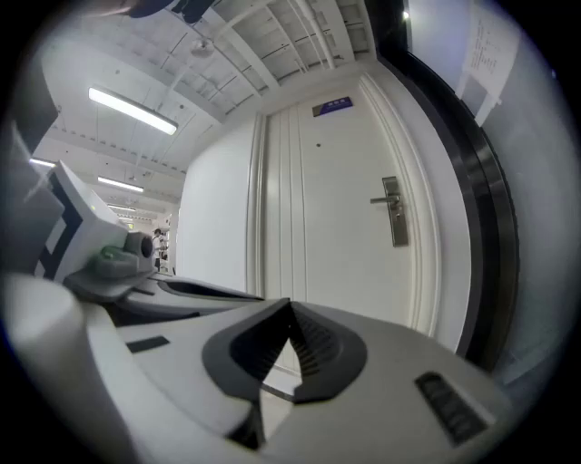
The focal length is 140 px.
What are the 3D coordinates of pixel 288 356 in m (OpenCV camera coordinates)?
(-0.012, 0.756, 0.646)

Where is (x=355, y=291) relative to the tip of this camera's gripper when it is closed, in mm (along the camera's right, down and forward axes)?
(309, 228, 461)

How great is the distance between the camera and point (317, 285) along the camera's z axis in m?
0.655

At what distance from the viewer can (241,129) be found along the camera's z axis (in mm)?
1116

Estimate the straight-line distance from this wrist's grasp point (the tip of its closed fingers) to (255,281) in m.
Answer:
0.772

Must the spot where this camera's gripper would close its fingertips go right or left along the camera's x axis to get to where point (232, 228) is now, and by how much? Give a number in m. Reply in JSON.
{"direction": "left", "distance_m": 0.403}

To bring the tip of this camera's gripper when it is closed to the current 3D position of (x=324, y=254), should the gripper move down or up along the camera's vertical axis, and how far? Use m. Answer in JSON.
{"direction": "down", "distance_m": 0.064}

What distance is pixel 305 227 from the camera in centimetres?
72.8

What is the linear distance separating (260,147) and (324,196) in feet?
2.162

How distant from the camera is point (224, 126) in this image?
51.70 inches

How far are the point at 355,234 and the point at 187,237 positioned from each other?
1.568 m

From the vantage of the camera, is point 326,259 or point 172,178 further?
point 172,178

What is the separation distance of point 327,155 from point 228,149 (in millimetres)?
983

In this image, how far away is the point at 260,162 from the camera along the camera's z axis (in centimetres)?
91.2

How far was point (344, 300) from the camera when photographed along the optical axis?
58.2 centimetres

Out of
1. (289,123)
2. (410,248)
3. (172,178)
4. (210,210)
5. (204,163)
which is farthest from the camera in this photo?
(172,178)

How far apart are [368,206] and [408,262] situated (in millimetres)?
315

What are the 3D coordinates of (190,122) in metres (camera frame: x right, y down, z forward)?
(-1.444, -1.566, 1.395)

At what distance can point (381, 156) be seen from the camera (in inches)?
22.83

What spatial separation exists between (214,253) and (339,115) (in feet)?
4.445

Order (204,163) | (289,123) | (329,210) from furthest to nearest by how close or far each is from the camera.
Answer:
(204,163), (289,123), (329,210)

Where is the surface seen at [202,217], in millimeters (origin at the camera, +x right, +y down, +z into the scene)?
(-823, -122, 1159)

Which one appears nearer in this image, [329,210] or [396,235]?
[396,235]

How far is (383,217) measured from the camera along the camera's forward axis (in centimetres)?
55.6

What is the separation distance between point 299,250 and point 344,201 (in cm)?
34.7

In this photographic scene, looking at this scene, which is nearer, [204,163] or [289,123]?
[289,123]

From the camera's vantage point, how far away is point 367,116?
24.71 inches
